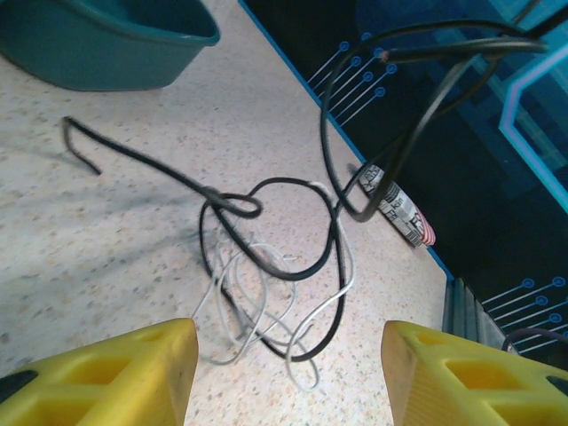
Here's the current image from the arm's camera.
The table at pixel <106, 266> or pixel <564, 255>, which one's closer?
the table at pixel <106, 266>

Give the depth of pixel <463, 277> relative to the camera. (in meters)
0.638 meters

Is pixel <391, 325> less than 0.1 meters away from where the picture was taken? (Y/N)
Y

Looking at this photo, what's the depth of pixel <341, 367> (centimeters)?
25.7 centimeters

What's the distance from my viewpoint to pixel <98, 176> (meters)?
0.201 meters

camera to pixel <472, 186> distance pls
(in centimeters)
59.9 centimeters

